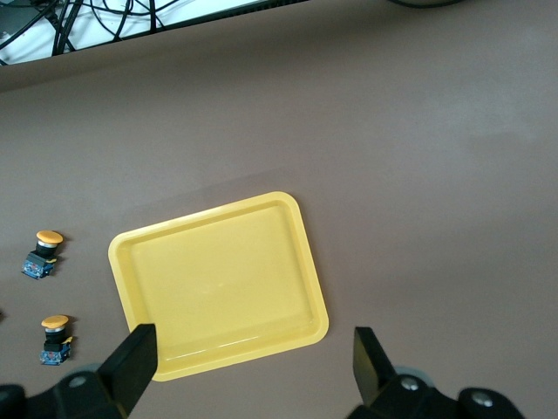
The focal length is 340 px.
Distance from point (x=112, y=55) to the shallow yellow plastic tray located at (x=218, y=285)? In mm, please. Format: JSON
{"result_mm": 445}
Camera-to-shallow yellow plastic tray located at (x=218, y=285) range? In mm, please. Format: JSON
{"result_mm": 597}
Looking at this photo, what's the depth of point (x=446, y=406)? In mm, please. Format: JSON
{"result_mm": 101}
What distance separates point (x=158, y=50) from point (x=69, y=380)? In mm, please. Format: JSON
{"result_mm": 606}
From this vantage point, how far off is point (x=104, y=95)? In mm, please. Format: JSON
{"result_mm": 592}
